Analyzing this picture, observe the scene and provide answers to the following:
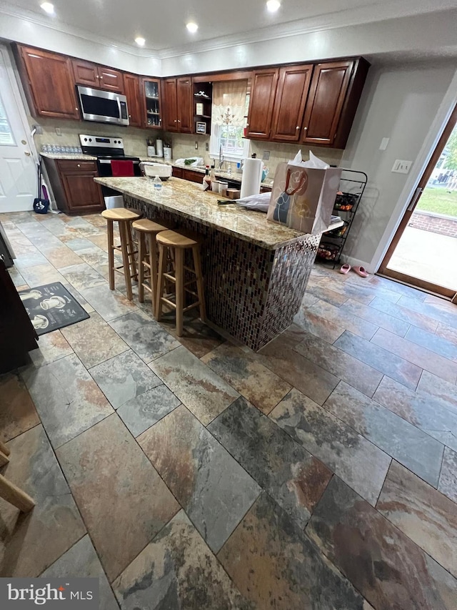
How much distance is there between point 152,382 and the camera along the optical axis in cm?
165

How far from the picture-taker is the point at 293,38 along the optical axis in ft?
9.71

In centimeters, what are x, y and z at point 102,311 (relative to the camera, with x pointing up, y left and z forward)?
(-6, 111, 225)

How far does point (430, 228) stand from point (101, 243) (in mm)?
4349

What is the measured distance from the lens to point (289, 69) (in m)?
3.09

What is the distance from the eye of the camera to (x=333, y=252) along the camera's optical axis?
3.56 m

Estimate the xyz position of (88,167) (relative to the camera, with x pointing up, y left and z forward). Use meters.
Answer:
(2.30, 2.35, 4.29)

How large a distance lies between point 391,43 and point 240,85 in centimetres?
227

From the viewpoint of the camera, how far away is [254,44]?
3301mm

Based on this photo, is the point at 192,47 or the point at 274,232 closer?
the point at 274,232

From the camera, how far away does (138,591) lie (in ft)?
2.94

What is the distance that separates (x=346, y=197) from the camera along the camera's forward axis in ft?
10.7

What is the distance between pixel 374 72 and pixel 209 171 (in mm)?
2228

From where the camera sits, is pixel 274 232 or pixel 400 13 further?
pixel 400 13

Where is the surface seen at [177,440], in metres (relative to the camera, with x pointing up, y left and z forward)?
(-0.71, 0.27, 1.35)

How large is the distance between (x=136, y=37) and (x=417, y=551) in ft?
20.3

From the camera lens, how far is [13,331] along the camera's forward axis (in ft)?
5.16

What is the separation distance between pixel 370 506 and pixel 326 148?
378cm

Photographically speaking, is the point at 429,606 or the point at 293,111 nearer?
the point at 429,606

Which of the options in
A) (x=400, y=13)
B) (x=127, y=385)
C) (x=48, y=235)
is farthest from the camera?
(x=48, y=235)

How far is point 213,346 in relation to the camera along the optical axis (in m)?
1.99

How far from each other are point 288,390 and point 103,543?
46.3 inches

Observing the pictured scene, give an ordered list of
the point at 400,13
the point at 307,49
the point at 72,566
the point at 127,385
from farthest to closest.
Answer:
the point at 307,49 > the point at 400,13 > the point at 127,385 > the point at 72,566
